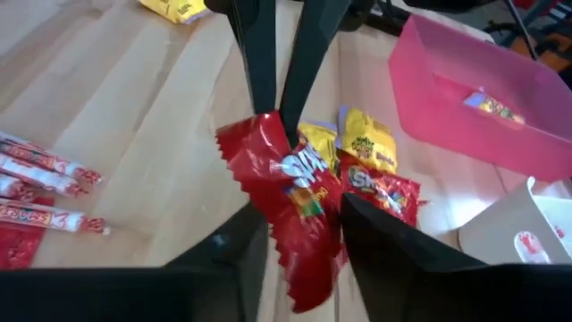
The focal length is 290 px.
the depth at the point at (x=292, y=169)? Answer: 0.089 meters
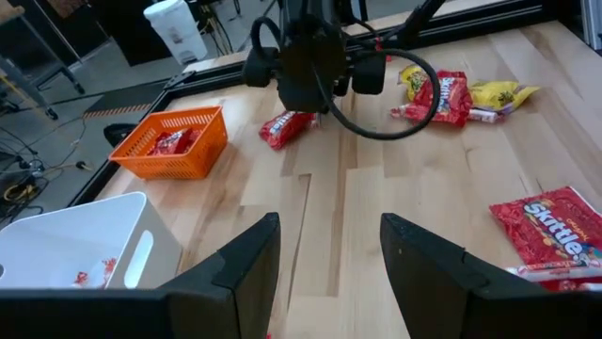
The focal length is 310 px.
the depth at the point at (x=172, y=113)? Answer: 0.496 meters
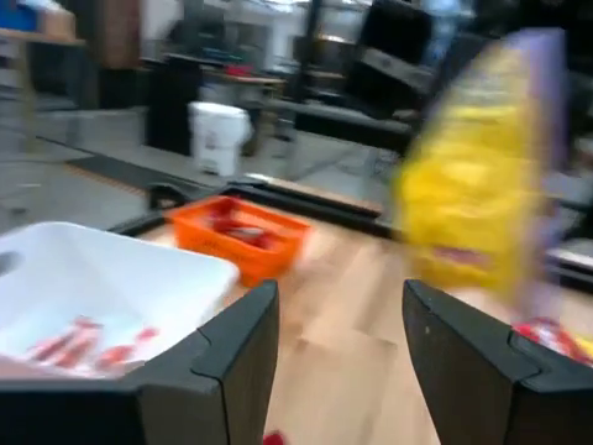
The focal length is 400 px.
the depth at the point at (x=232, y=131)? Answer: 3.676 meters
